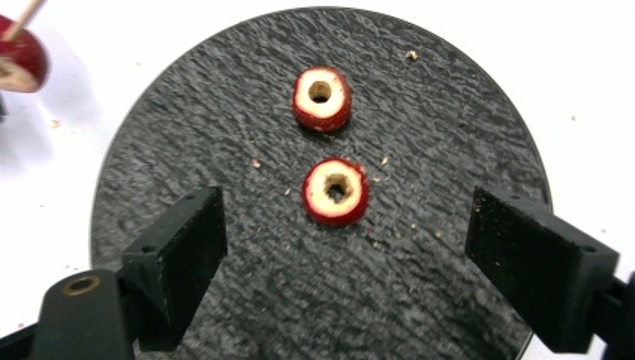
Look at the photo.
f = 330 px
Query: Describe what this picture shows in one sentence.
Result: Two black gripper fingers reach over a round, dark, textured board holding two small red fruit-like pieces with holes through their pale tops, while another red piece with a wooden stick sits at the upper left.
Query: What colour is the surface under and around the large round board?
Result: White
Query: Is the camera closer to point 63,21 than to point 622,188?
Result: No
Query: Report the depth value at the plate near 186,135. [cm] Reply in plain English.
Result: Relative to the camera, the plate near 186,135 sits at a depth of 17.1cm.
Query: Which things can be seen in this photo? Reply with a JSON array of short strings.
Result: ["cored red fruits", "round dark board", "wooden stick", "crumbs", "black gripper fingers", "white surface"]
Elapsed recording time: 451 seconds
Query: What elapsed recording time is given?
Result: The elapsed recording time is 451 seconds.
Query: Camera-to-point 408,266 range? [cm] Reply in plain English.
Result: Judging by eye, point 408,266 is 14.7cm from the camera.
